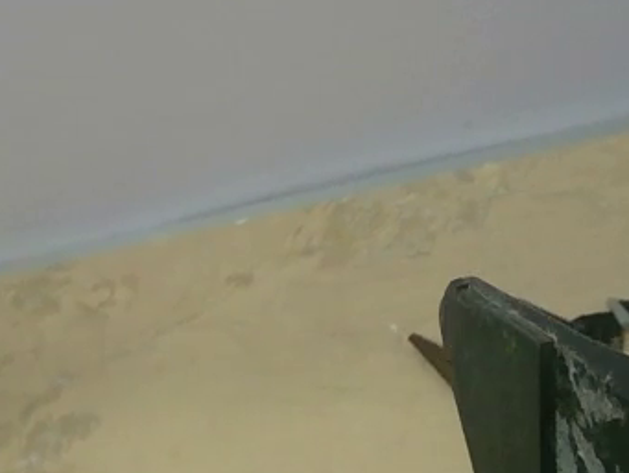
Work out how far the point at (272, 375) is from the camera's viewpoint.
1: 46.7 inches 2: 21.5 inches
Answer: 2
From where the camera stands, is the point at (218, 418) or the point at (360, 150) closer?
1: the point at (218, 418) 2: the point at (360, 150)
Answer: 1
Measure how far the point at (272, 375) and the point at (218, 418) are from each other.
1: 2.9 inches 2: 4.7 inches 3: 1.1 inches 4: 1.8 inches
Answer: 4
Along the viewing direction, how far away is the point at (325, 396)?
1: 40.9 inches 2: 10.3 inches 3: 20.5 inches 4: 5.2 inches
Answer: 3
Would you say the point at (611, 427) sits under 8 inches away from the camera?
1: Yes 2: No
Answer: 1
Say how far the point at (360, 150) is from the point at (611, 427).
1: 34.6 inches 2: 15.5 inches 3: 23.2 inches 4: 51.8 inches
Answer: 3
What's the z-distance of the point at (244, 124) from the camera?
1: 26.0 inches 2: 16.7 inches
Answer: 1
